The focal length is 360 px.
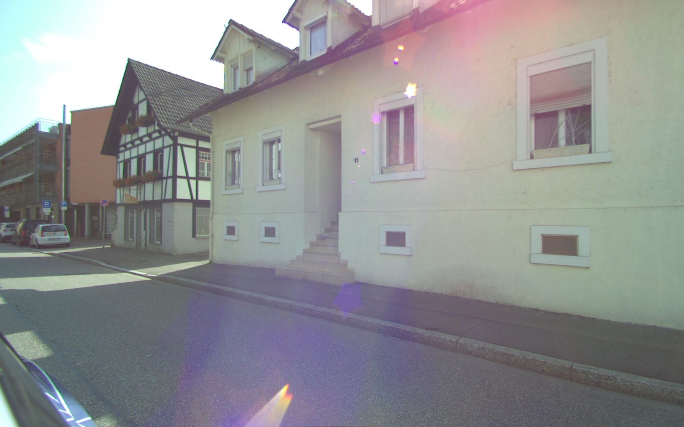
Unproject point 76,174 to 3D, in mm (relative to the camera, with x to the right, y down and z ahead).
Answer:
(-21771, -3050, 29737)

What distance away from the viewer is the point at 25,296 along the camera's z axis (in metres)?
7.36

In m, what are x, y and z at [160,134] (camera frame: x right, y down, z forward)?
(-8.18, -3.51, 16.46)

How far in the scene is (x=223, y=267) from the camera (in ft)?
38.8

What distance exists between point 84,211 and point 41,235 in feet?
51.7

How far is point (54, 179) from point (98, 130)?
1088cm

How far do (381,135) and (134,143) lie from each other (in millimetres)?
16111

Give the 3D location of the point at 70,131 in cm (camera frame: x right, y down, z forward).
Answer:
(-2563, -756, 3425)

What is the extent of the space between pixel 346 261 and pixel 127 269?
8.81 metres

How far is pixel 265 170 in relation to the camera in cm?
1088

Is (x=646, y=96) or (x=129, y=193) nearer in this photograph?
(x=646, y=96)

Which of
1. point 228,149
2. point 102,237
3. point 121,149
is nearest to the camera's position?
point 228,149

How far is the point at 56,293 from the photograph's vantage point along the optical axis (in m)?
7.73

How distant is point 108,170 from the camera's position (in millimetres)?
28496

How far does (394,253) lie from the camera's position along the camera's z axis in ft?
24.7

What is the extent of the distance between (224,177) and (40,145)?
34796 millimetres

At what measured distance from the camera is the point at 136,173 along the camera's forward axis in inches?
732

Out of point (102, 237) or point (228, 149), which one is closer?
point (228, 149)

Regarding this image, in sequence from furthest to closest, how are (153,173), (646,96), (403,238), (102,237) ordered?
(102,237) → (153,173) → (403,238) → (646,96)

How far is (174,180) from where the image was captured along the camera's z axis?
15532 mm

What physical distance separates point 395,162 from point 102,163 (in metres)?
28.9

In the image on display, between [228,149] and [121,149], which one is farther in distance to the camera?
[121,149]

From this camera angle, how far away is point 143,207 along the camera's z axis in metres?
17.8
